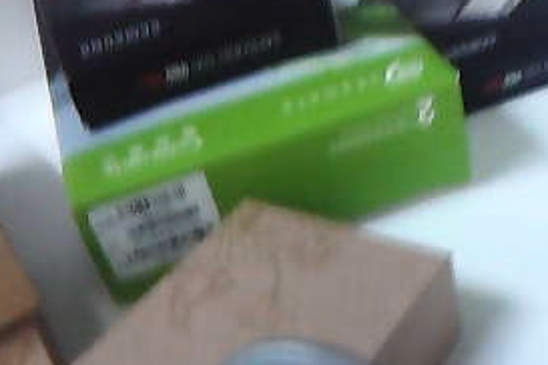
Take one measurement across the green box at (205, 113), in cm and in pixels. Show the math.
True span: about 13.5 cm
Endpoints: (62, 164), (420, 39)
Apparent span = sqrt((420 - 62)^2 + (164 - 39)^2) = 379 px
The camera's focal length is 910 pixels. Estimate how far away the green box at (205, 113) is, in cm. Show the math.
Depth = focal length * true span / apparent span = 910 * 13.5 / 379 = 32.4 cm
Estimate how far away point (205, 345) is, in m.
0.257
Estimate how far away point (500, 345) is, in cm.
28.7
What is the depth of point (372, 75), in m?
0.329
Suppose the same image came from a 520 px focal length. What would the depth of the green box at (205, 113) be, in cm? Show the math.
Depth = focal length * true span / apparent span = 520 * 13.5 / 379 = 18.5 cm
